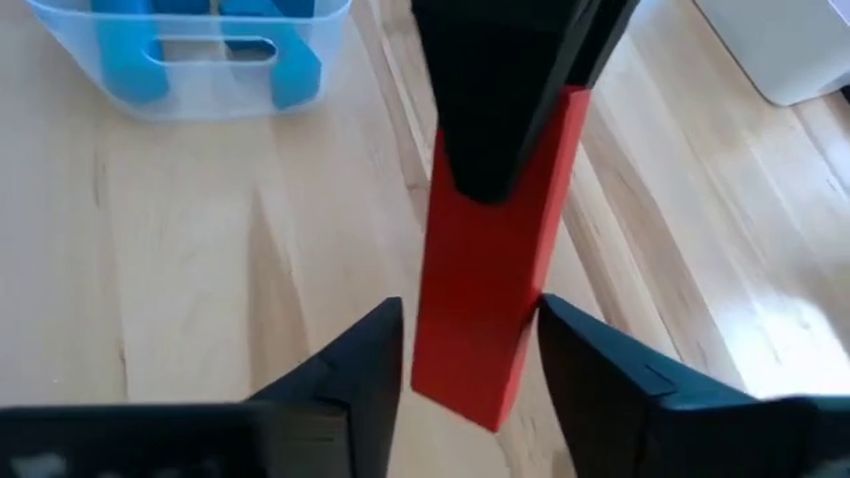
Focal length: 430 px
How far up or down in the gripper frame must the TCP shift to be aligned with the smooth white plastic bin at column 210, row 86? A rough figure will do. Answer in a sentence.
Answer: For the arm to point straight at the smooth white plastic bin at column 210, row 86, its up/down shift in the gripper's own frame is 0.05 m up.
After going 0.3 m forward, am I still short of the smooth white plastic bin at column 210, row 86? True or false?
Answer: false
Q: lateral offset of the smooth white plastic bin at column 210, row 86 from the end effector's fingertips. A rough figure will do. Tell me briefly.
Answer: Approximately 0.13 m to the left.
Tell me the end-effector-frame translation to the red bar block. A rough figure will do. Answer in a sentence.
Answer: The fingertips need to go 0.00 m to the right, 0.02 m up and 0.01 m back.
